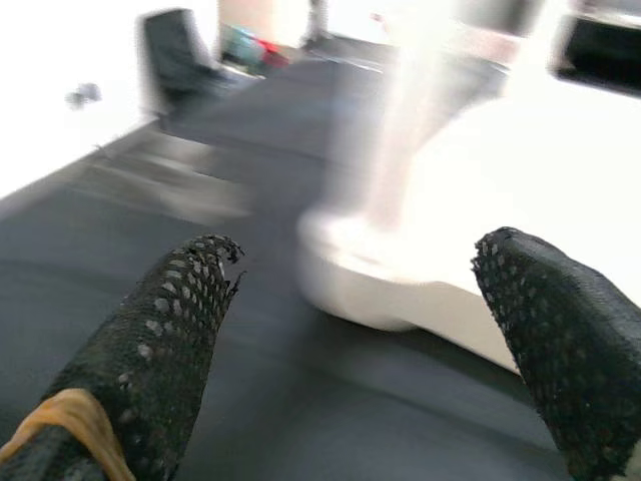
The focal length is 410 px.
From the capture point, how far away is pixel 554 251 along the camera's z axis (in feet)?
0.26

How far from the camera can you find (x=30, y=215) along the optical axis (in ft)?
0.79

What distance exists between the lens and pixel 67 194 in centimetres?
26.3

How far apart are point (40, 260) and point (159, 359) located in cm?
19.5

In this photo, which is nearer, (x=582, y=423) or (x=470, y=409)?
(x=582, y=423)

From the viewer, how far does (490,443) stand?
16.1 centimetres

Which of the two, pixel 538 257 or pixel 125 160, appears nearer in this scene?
pixel 538 257

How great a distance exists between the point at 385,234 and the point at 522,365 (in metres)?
0.12

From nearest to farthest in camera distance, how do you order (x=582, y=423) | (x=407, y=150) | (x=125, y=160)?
(x=582, y=423) < (x=407, y=150) < (x=125, y=160)

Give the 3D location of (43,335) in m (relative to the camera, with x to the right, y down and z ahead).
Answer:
(-0.121, 0.044, 0.177)

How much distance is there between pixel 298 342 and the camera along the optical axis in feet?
0.62

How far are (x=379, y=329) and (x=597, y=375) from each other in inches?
5.73

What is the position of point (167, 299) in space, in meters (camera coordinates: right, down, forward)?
(-0.026, 0.011, 0.069)

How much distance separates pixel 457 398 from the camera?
0.18m

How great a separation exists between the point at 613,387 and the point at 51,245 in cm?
25.3

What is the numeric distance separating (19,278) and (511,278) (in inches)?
8.81

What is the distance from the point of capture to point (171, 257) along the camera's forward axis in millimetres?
79

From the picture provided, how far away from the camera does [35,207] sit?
9.77 inches

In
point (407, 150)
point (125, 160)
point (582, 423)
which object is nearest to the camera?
point (582, 423)

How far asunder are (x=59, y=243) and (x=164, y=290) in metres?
0.20

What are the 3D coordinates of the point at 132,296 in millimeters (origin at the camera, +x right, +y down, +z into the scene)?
(-32, 10, 69)

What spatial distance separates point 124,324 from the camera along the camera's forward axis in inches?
2.48
